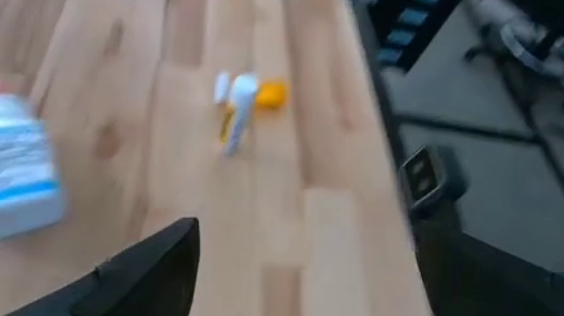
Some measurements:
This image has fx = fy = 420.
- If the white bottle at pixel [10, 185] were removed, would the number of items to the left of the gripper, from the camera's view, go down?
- yes
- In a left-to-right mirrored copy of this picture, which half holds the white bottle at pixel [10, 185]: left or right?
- right
